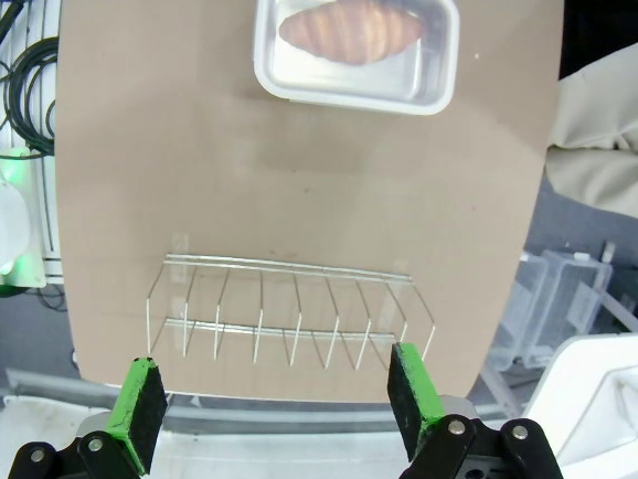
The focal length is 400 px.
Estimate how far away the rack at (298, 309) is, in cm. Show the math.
Actual span ≈ 38.1 cm
Opposite edges: (147, 302), (434, 325)
Span in pixels = sqrt((434 - 147)^2 + (325 - 302)^2) = 288 px
Distance from the camera = focal length * actual span / span in pixels = 400 * 38.1 / 288 = 52.9 cm
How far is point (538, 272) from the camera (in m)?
1.39
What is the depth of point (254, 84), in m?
0.39
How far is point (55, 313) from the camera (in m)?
1.48
